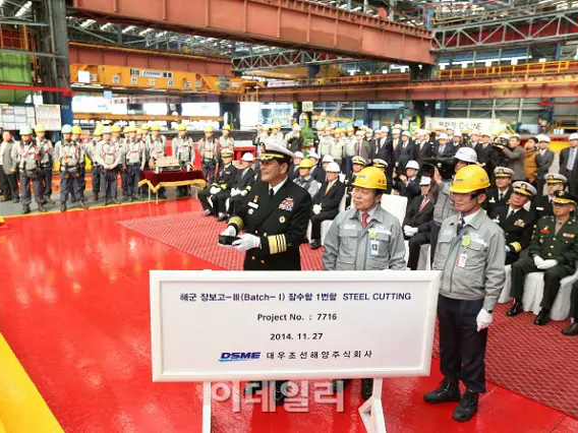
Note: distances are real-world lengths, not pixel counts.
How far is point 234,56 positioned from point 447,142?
3711 cm

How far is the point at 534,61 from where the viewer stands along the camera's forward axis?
35198 mm

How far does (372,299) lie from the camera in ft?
8.96

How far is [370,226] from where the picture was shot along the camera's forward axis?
11.5 ft

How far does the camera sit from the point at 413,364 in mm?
2897

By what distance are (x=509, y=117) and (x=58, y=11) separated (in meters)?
36.4

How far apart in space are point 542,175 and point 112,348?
10.4 m

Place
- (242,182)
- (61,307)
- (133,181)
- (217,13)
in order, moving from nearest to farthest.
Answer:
1. (61,307)
2. (242,182)
3. (133,181)
4. (217,13)

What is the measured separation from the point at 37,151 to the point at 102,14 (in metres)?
6.55

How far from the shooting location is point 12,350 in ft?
13.9

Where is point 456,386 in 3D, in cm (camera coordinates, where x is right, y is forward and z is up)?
(145, 371, -148)

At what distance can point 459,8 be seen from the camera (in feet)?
98.4

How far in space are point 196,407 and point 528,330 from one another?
3.92 metres

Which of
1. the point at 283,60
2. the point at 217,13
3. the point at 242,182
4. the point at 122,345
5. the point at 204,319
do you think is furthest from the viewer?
the point at 283,60

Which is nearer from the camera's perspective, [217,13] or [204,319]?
[204,319]

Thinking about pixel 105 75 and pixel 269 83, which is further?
pixel 269 83

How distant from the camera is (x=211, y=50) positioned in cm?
4443

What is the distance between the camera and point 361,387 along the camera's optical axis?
383 cm

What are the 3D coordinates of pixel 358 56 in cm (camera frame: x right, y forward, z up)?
(368, 2249, 848)

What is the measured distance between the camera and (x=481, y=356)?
342cm

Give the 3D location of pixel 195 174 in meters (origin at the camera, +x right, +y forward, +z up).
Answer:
(-2.68, 12.08, 1.21)

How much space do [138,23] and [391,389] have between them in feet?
51.5

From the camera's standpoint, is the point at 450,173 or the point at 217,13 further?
the point at 217,13
